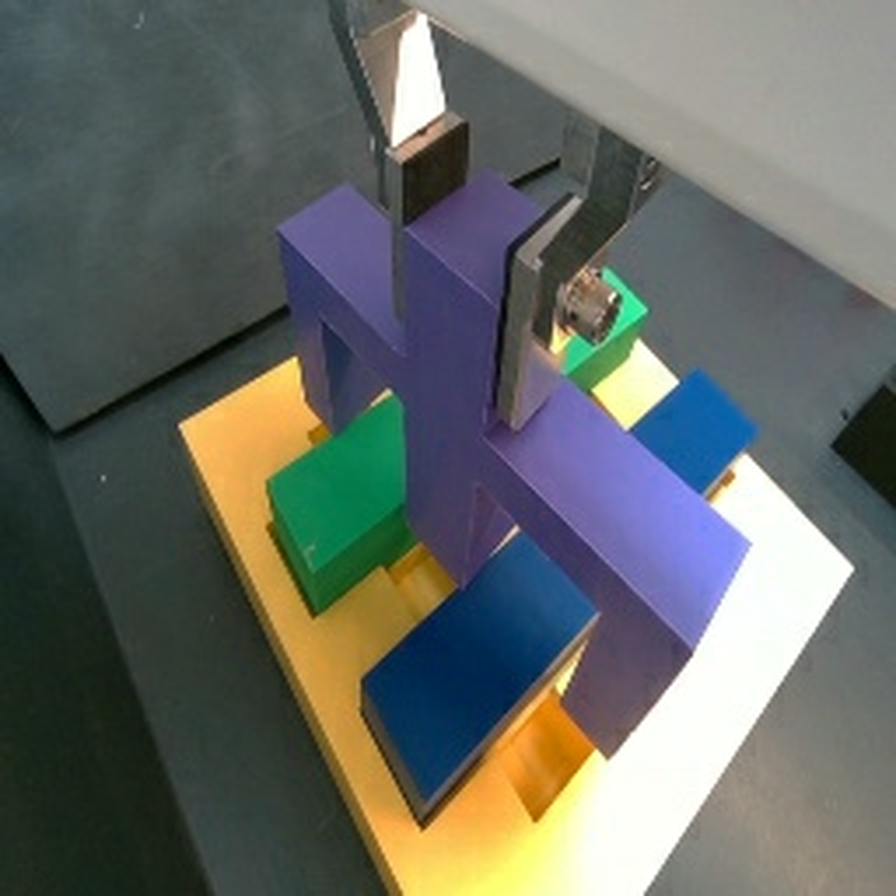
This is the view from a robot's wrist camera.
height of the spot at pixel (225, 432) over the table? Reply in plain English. It's 5.3 cm up.
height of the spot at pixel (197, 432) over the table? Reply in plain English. It's 5.3 cm up.
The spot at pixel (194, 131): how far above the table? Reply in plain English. Its height is 7.7 cm.
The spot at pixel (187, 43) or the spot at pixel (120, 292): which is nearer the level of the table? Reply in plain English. It's the spot at pixel (120, 292).
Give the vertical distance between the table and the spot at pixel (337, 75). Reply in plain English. It's 7.9 cm up.
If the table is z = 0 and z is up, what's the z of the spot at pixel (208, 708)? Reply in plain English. Its height is 0.0 cm.
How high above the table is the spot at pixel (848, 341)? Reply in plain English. It's 0.0 cm up.
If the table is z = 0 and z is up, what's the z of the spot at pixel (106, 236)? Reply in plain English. Its height is 5.6 cm.
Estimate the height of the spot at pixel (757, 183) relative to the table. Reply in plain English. It's 22.9 cm up.
